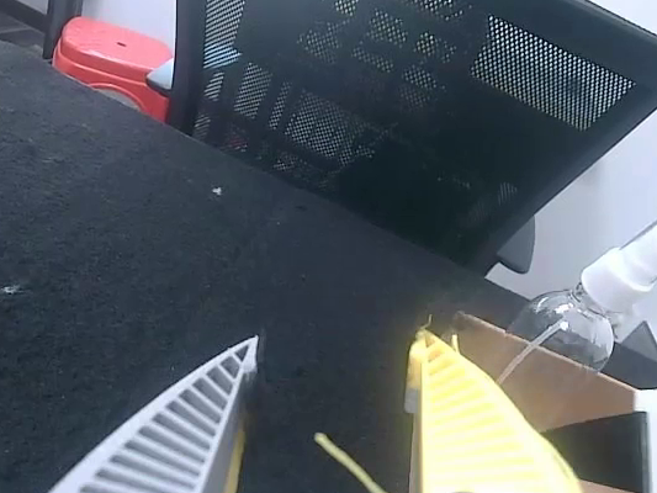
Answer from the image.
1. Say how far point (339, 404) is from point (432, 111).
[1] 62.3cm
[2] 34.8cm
[2] 34.8cm
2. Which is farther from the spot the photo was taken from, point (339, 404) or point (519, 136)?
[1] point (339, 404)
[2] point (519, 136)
[2] point (519, 136)
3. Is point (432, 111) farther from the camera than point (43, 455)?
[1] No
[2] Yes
[2] Yes
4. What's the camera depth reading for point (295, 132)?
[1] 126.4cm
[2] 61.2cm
[2] 61.2cm
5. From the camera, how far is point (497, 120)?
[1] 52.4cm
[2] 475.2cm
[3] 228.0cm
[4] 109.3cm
[1] 52.4cm
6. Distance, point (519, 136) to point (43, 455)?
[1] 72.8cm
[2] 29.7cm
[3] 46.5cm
[3] 46.5cm
